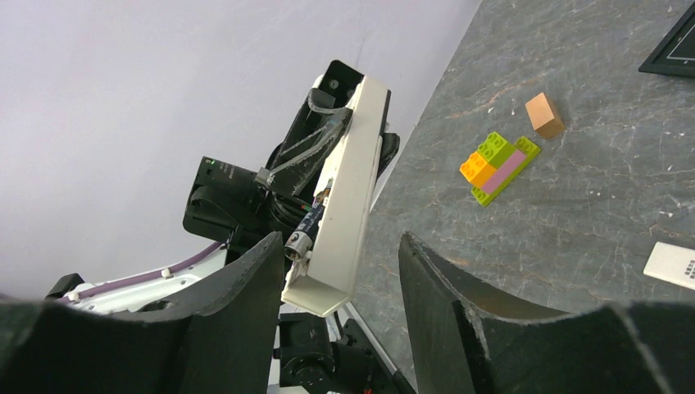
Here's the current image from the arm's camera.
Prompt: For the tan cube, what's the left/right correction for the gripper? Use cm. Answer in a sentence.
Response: I'd say 23.1 cm to the right.

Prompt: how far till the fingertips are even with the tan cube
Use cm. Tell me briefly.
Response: The tan cube: 24.9 cm.

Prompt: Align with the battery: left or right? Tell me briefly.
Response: Left, as far as I can tell.

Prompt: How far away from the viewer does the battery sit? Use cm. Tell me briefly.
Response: Approximately 16.0 cm.

